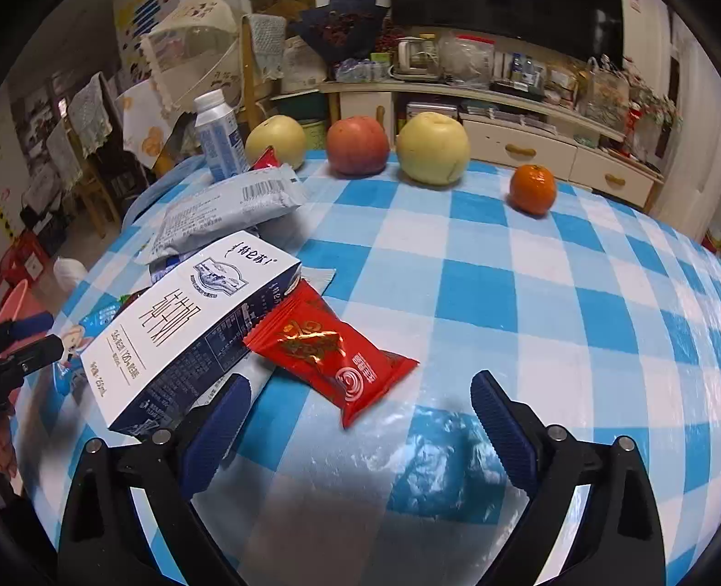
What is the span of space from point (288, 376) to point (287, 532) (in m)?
0.088

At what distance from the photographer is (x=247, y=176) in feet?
0.690

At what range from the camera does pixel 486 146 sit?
3.379ft

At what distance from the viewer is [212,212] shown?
6.85 inches

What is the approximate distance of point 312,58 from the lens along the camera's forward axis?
104.3cm

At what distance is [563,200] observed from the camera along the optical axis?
257 mm

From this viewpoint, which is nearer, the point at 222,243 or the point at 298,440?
the point at 298,440

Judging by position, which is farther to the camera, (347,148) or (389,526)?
(347,148)

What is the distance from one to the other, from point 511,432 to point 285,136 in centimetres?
34.1

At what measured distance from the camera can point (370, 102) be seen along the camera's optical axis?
1051 mm

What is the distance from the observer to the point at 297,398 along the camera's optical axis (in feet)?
0.468

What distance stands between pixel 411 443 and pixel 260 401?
84 mm

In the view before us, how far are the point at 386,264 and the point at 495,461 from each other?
0.150 meters

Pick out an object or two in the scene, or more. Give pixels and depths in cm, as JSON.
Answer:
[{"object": "white bottle", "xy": [219, 137], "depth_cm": 29.3}, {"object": "red apple", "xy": [357, 143], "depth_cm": 26.9}, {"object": "tangerine", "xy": [533, 187], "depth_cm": 21.8}, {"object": "red wrapper", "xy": [329, 352], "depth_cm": 13.1}, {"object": "carton", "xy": [178, 329], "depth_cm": 10.8}]

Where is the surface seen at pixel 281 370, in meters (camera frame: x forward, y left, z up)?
(0.155, 0.046, -0.045)

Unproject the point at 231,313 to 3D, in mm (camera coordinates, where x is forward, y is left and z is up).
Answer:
(120, 59, -9)

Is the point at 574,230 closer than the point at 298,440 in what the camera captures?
No

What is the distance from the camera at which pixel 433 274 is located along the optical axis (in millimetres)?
195
